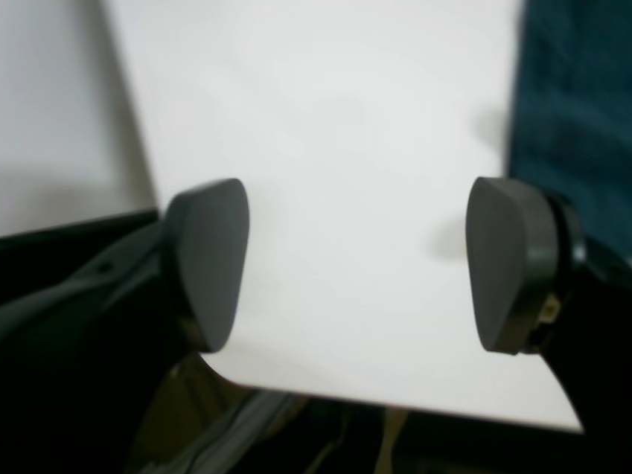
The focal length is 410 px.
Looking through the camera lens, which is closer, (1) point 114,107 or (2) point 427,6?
(2) point 427,6

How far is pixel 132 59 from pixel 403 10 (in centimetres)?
22.9

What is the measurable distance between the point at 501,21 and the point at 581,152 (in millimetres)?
76

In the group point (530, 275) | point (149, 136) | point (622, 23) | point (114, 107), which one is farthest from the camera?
point (114, 107)

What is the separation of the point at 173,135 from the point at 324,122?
5.50 inches

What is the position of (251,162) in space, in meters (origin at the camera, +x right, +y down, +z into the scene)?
(-0.045, -0.053, 0.296)

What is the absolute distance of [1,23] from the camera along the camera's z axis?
42.0 centimetres

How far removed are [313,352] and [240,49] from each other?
218mm

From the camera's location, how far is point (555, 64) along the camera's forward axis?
0.181 metres

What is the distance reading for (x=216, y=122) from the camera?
12.02 inches

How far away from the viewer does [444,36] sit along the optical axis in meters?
0.206

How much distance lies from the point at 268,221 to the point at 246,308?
76 millimetres

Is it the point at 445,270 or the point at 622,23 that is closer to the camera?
the point at 622,23

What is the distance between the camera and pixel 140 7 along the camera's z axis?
32.0cm

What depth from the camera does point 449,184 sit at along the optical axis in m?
0.221

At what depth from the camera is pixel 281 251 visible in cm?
29.8

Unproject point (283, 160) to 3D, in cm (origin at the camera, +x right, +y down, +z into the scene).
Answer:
(-2.1, -5.2, 28.1)

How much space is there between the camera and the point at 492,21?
0.629 feet

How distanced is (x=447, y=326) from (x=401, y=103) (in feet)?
0.445

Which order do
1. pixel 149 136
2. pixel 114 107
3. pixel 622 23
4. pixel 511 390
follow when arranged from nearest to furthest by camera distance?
pixel 622 23, pixel 511 390, pixel 149 136, pixel 114 107

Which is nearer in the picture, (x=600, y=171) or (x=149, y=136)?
(x=600, y=171)

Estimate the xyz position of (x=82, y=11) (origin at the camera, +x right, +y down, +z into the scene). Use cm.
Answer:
(-25.2, -24.6, 46.9)

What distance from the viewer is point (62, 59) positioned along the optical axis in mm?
459
